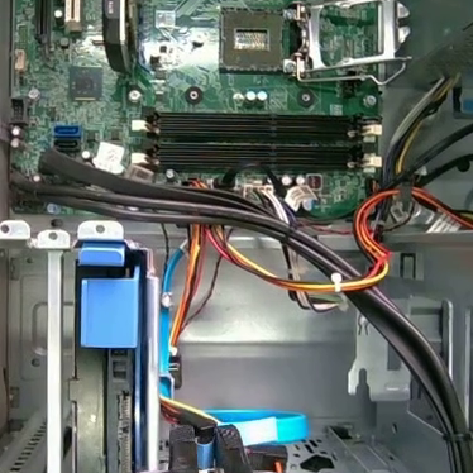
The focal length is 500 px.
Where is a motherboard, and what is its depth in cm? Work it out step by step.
Location: (156, 71)
Edge pixels: (13, 70), (364, 78)
Apparent size = sqrt((364 - 13)^2 + (78 - 70)^2) = 351 px
Physical size ≈ 22.9 cm
Depth = focal length * physical size / apparent size = 500 * 22.9 / 351 = 32.6 cm
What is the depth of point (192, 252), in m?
0.274
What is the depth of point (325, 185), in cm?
33.4
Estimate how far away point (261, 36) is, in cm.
33.1
